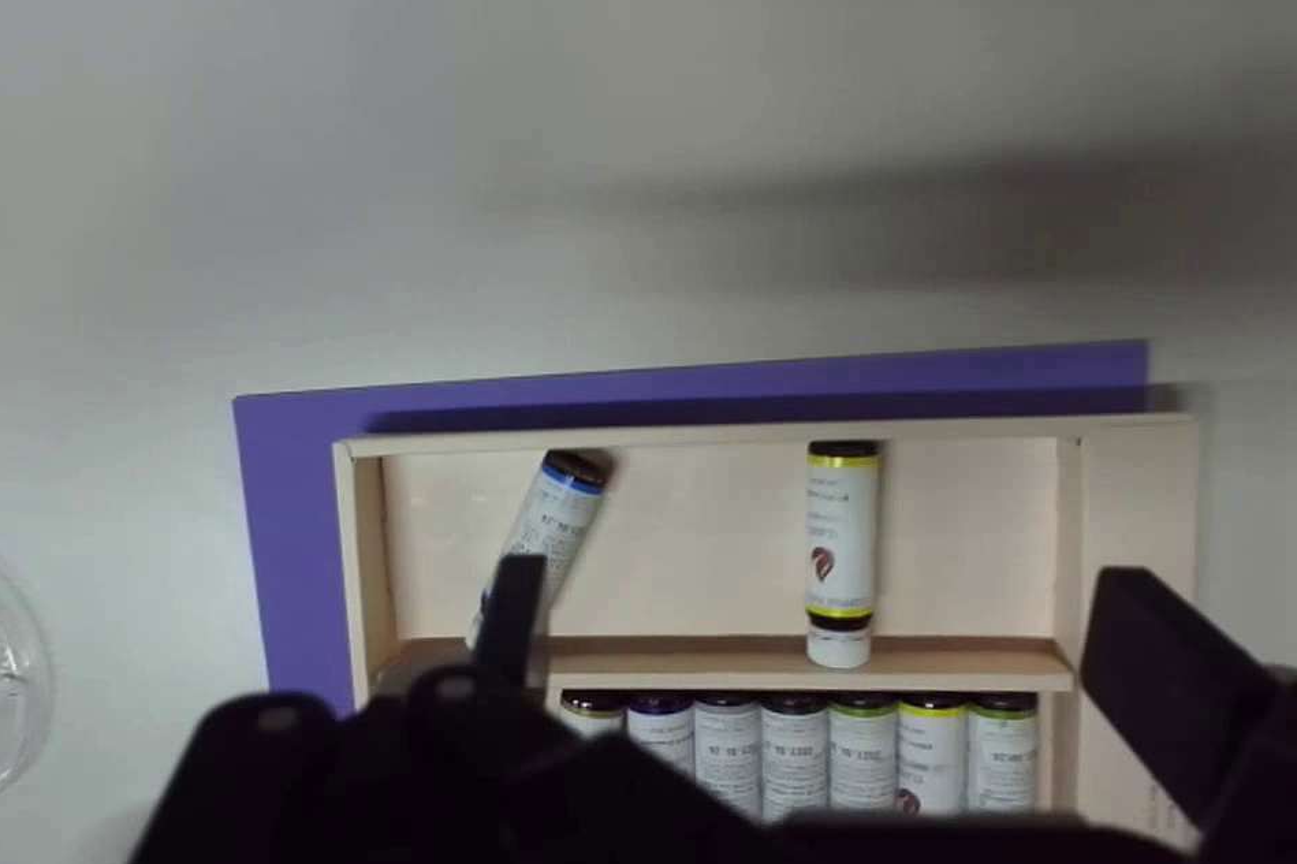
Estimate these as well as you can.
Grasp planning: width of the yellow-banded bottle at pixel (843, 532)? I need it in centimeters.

2.3 cm

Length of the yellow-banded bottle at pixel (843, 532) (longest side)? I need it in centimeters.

7.9 cm

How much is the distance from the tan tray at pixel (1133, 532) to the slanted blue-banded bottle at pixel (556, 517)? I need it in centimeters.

19.0 cm

